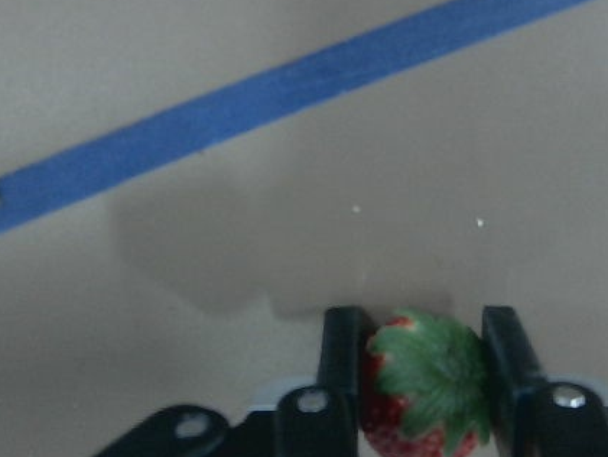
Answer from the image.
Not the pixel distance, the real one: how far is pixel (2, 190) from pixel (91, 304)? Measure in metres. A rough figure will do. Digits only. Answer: 0.03
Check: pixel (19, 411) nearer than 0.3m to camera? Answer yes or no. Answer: Yes
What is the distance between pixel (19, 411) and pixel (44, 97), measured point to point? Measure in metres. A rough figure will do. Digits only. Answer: 0.07
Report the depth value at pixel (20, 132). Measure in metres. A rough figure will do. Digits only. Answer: 0.13
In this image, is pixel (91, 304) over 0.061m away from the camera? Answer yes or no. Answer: Yes
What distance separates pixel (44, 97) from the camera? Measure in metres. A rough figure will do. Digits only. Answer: 0.13
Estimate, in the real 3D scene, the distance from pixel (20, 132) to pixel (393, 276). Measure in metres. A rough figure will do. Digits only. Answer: 0.08
